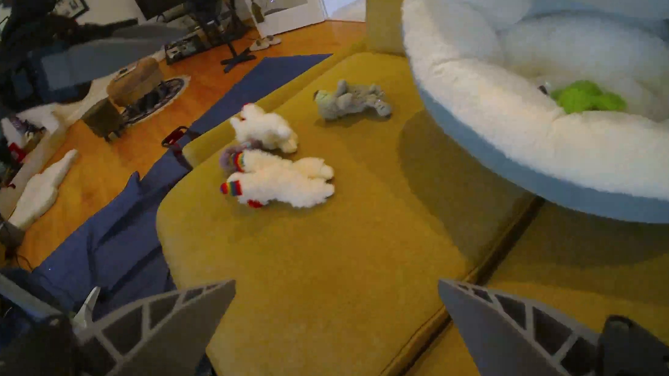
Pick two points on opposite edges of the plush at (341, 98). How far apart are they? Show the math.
True size ~ 12.7 cm
Endpoints: (315, 100), (384, 97)
Size in pixels = sqrt((384 - 315)**2 + (100 - 97)**2) = 69 px
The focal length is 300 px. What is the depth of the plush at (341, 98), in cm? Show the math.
Distance = focal length * true size / size in pixels = 300 * 12.7 / 69 = 55.2 cm
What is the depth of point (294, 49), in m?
2.824
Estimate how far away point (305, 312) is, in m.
0.355
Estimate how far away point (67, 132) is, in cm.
359.8
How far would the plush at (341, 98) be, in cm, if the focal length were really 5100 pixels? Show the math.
Distance = focal length * true size / size in pixels = 5100 * 12.7 / 69 = 938.7 cm
